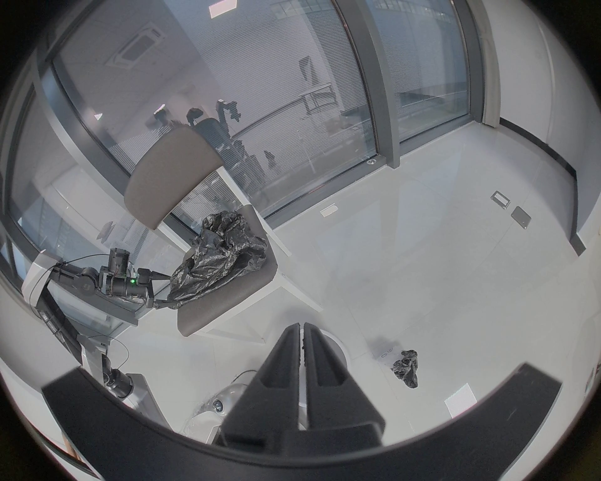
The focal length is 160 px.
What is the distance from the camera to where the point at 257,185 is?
0.980m

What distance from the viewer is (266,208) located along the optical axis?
3.642 feet

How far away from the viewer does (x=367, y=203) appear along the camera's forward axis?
3.059ft

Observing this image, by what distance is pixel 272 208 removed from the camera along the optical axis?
111.4 centimetres

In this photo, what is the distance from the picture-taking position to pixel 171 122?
56.9 cm

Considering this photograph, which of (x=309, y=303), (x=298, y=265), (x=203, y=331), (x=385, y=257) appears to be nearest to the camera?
(x=203, y=331)

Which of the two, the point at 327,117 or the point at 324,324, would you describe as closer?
the point at 324,324

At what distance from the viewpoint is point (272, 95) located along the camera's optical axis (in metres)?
0.661

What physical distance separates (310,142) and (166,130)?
813 mm

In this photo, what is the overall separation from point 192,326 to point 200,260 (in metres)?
0.190

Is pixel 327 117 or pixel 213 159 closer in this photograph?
pixel 213 159

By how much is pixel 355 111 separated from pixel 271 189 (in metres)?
0.747

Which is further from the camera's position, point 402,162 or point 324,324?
point 402,162

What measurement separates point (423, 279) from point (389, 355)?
0.344 m

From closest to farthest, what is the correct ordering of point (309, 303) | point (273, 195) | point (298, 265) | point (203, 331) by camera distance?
point (203, 331), point (309, 303), point (298, 265), point (273, 195)

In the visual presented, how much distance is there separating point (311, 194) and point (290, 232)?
0.293m

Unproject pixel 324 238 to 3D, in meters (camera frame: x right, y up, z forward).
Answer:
(0.140, 0.013, 0.917)

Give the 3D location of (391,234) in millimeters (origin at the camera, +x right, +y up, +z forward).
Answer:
(464, 29, 759)

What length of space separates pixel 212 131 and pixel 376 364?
1294 millimetres

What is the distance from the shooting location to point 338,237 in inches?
34.59

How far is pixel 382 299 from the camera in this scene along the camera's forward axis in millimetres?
613

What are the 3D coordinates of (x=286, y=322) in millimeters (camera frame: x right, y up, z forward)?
(-64, -390, 725)

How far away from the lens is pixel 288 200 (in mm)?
1110
